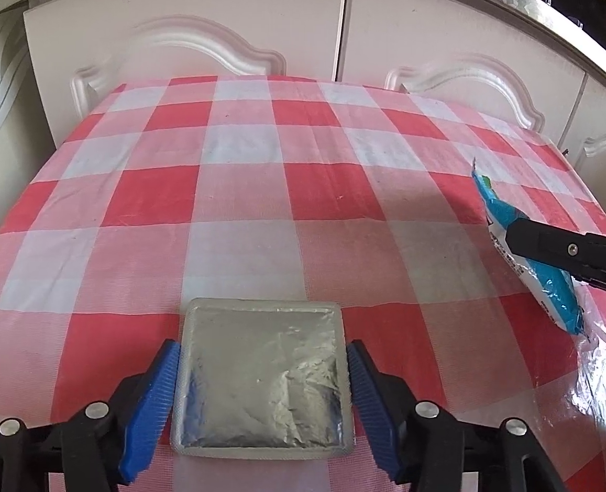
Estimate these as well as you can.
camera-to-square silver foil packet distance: 10.5cm.
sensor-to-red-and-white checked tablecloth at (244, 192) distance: 18.6cm.
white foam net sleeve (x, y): Can't see any white foam net sleeve.
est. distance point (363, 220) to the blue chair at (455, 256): No blue chair in view.
